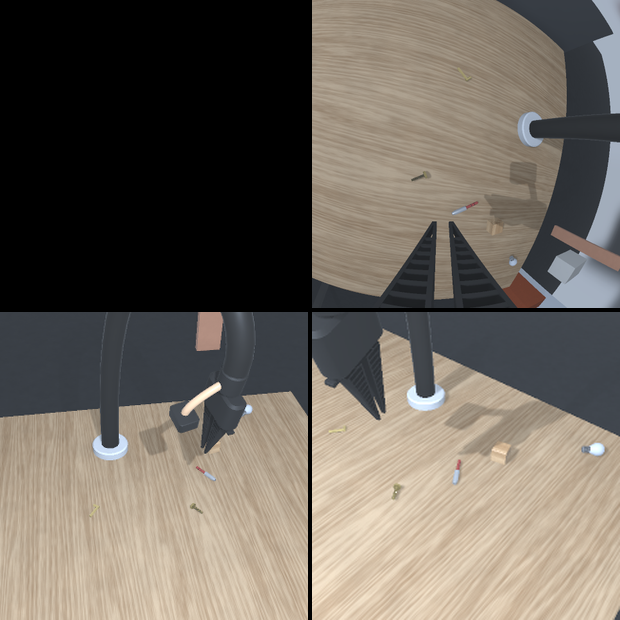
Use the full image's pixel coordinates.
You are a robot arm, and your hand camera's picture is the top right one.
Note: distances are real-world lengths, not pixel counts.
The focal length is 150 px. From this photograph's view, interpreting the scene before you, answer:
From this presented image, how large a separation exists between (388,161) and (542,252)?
2716 millimetres

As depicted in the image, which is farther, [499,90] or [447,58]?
[499,90]

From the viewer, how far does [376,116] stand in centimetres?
24.3

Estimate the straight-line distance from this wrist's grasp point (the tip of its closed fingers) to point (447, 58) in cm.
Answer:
31.4

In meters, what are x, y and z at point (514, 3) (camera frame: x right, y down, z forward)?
(0.186, -0.496, 0.324)

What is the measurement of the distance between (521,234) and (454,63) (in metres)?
0.497

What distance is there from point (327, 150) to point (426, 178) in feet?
0.679

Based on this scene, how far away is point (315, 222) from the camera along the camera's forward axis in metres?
0.194

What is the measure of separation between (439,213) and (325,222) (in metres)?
0.261

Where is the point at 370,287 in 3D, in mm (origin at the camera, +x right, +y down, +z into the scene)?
(-242, 364, 245)

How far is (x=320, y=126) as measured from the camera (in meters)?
0.196

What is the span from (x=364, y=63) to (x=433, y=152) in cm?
23.3

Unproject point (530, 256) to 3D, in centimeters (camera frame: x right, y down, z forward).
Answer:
(103.1, 153.0, 183.7)

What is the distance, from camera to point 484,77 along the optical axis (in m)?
0.323

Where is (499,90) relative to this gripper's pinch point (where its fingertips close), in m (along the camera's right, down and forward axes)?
(0.101, -0.208, 0.222)

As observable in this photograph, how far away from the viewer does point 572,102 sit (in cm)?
192.0

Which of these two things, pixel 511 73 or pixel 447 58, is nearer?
pixel 447 58

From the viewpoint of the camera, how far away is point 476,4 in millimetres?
303

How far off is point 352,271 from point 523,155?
1.755 ft

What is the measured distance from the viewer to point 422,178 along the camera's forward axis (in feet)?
0.939

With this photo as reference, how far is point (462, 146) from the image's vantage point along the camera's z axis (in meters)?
0.314

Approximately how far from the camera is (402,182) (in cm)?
27.2
